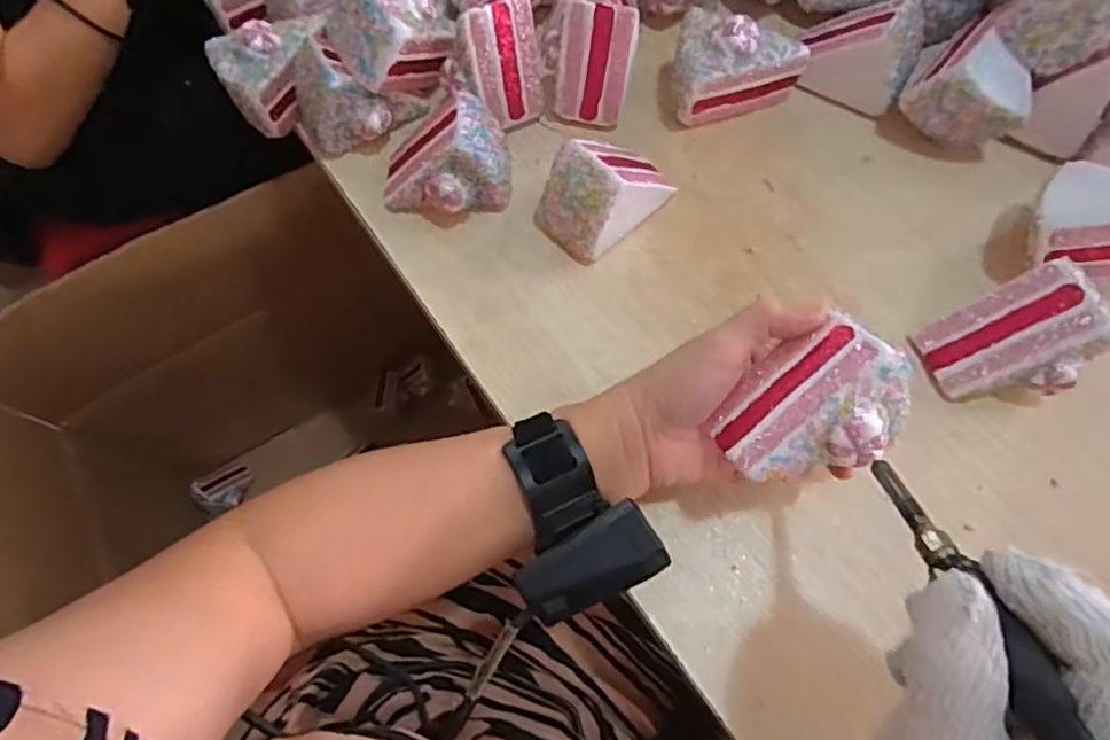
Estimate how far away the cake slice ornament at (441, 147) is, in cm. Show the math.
Edge pixels: (452, 87), (452, 218)
Real size ~ 9.0 cm
Size in the image = 218 - 87 = 131 px
Focal length ~ 660 px
Distance from the camera = focal length * real size / size in the image = 660 * 9.0 / 131 = 45.3 cm
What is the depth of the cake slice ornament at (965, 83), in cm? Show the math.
Edge pixels: (910, 125), (1020, 62)
Real size ~ 8.5 cm
Size in the image = sqrt((1020 - 910)**2 + (125 - 62)**2) = 127 px
Distance from the camera = focal length * real size / size in the image = 660 * 8.5 / 127 = 44.2 cm
